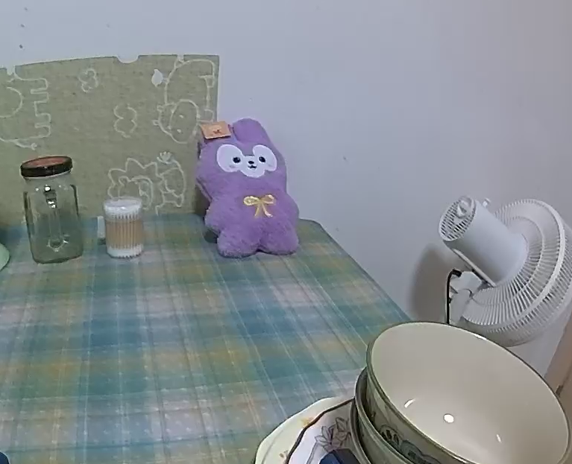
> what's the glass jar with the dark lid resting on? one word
Table
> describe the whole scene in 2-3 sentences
A table with a blue, green and yellow plaid cover sits against a pale wall, with a greenish panel of white cartoon outlines along the back. A lidded glass jar, a clear container of cotton swabs and a purple stuffed animal with a yellow bow stand toward the far edge. Cream bowls and plates are stacked in the near right corner, and a white fan is beyond the table on the right.
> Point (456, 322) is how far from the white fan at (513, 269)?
15.1 centimeters
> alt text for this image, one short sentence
A plaid-covered table with a plush toy, a glass jar, a tub of cotton swabs and stacked bowls, with a fan off to the right.
